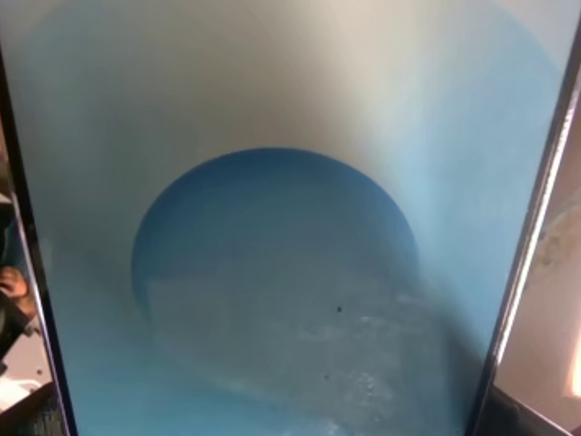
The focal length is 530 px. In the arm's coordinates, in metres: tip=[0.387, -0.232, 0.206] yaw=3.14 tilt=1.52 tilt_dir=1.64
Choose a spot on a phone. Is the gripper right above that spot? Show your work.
Phone: pixel (286, 88)
Where the gripper would land: (265, 407)
Error right in the image ≈ 0.047 m
Error up in the image ≈ 0.007 m
Image right, in the arm's axes = (cos(yaw), sin(yaw)) = (cos(3.14), sin(3.14)) = (-1.000, 0.002)
Image up, in the arm's axes = (-sin(yaw), cos(yaw)) = (-0.002, -1.000)
Move = error right · image right + error up · image up = 0.047 · (-1.000, 0.002) + 0.007 · (-0.002, -1.000) = (-0.047, -0.007) m
Goal = tip + move = (0.387, -0.232) + (-0.047, -0.007) = (0.340, -0.239) m
Distance to move = √((-0.047)² + (-0.007)²) = 0.048 m
Lined up (within 0.02 m)? 0.048 ≥ 0.02, so no
